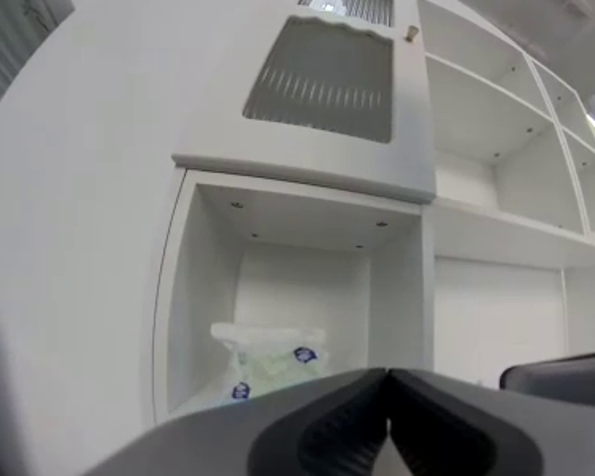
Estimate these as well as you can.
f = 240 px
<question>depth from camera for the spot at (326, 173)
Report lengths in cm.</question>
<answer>25.0 centimetres</answer>
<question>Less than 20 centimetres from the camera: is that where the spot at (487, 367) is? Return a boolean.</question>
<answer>false</answer>
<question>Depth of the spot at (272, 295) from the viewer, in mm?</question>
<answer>465 millimetres</answer>
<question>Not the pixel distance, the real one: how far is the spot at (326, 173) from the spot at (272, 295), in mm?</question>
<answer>290 millimetres</answer>
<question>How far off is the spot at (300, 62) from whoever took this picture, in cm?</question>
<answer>30.5 centimetres</answer>
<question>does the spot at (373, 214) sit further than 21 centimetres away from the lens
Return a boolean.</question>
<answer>true</answer>
